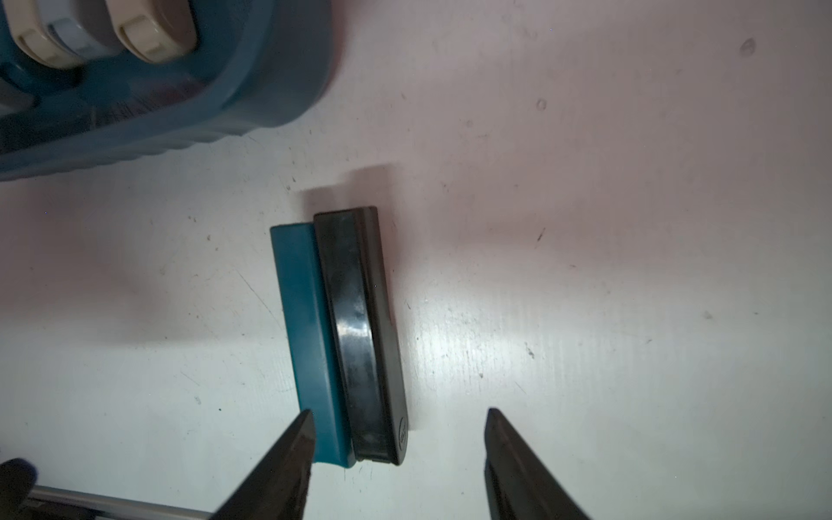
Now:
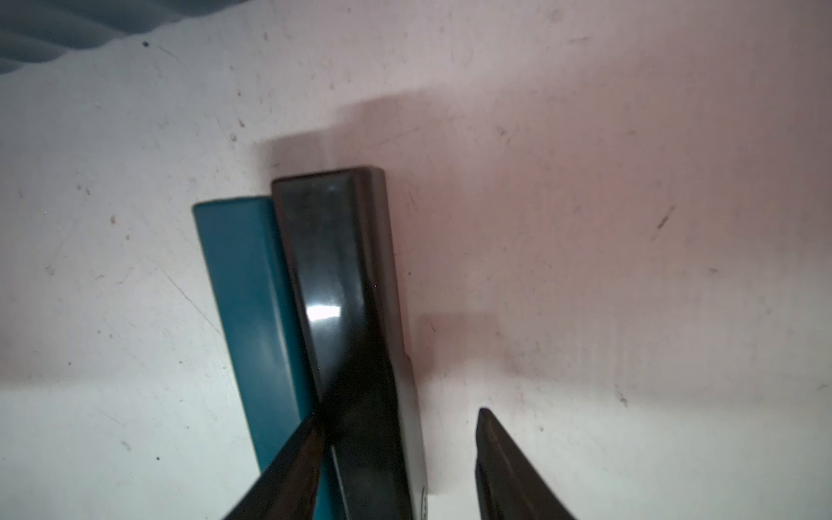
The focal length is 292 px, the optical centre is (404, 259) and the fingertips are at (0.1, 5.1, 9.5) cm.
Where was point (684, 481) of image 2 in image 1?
[577, 412]
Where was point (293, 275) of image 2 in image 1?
[325, 274]
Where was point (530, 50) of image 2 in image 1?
[456, 141]
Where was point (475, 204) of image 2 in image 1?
[431, 227]
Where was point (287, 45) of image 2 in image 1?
[322, 137]
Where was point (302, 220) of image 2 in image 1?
[329, 238]
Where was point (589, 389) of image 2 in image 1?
[509, 346]
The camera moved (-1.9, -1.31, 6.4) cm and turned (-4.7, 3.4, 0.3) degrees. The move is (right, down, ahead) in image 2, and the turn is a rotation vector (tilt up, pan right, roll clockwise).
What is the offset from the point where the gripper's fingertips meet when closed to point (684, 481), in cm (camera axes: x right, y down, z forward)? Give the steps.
Match in image 1: (577, 412)
Lens distortion: small
With the camera's turn undone = (577, 412) rotated by (4.7, -3.4, -0.3) degrees = (549, 378)
Disparity in x = 549 - 684 = -135 px
Pixels from centre = 549 - 404 = 145 px
Depth = (focal length * move right - pixels from centre * move ahead) / disparity = (292 * (-1.9) - 145 * 6.4) / (-135) = (-554.8 - 928) / (-135) = -1482.8 / (-135) = 11.0 cm
Right of the camera ~ 10.6 cm
Down from the camera ~ 7.8 cm
From the fingertips = (right, down, depth) - fingertips = (10.6, 7.8, 11.0) - (0.1, 5.1, 9.5) = (10.5, 2.7, 1.5) cm
Between the fingers? no
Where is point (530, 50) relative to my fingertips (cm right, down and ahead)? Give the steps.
Match in image 1: (456, 141)
Lens distortion: small
With the camera's turn undone = (456, 141) rotated by (4.7, -3.4, -0.3) degrees = (439, 113)
Disparity in x = 439 - 530 = -91 px
Pixels from centre = 439 - 404 = 35 px
Depth = (focal length * move right - pixels from centre * move ahead) / disparity = (292 * (-1.9) - 35 * 6.4) / (-91) = (-554.8 - 224) / (-91) = -778.8 / (-91) = 8.6 cm
Right of the camera ~ 3.7 cm
Down from the camera ~ -5.7 cm
From the fingertips = (right, down, depth) - fingertips = (3.7, -5.7, 8.6) - (0.1, 5.1, 9.5) = (3.6, -10.8, -0.9) cm
Between the fingers? no
